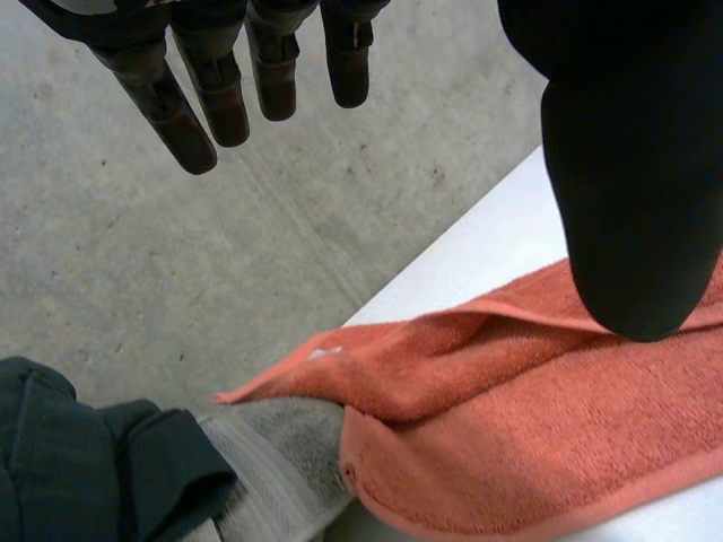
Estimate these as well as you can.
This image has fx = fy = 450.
**Question:** Please report the distance between the lens and the grey towel at <282, 463>.
Options: 48.4 centimetres | 26.2 centimetres
**Answer:** 26.2 centimetres

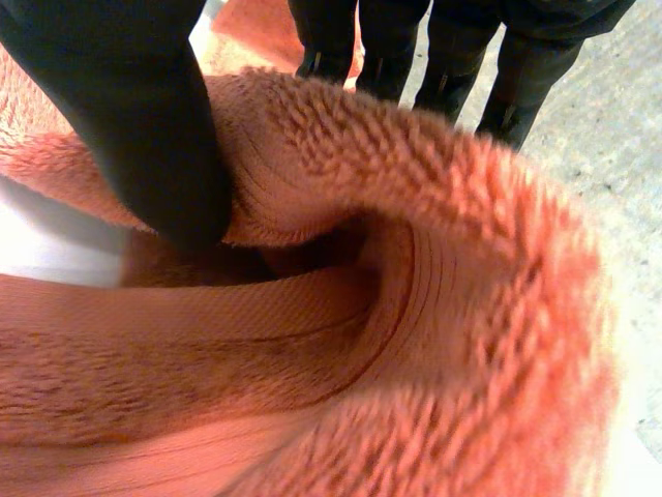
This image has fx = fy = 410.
**Question:** Please report the distance between the lens and the spot at <612, 151>.
Options: 52.3 centimetres | 26.7 centimetres
**Answer:** 52.3 centimetres

